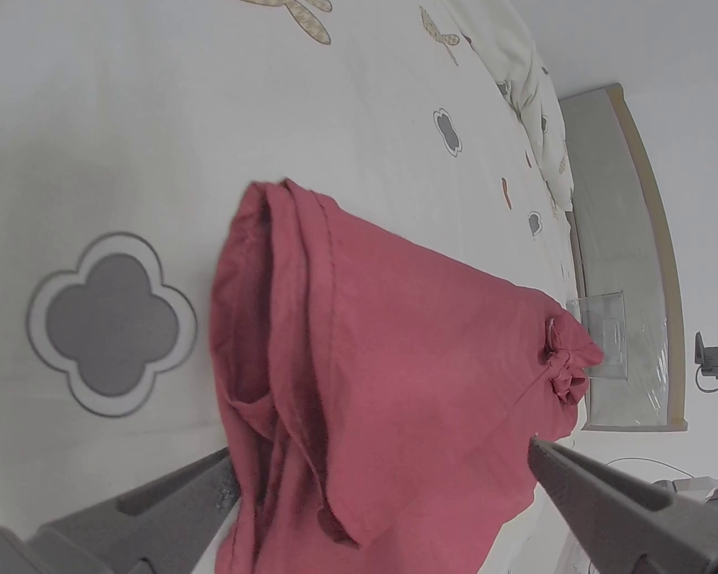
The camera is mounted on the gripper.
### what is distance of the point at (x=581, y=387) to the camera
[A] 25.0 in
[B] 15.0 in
[B]

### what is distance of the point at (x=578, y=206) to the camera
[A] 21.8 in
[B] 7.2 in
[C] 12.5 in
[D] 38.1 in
[D]

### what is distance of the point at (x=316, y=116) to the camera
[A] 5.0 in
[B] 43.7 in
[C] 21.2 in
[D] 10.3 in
[A]

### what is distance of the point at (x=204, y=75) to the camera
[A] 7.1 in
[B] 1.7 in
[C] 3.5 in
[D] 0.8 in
[C]

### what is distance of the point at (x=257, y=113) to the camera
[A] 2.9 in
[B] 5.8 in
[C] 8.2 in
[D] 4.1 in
[D]

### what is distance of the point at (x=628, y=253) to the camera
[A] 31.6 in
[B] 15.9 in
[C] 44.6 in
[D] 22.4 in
[A]

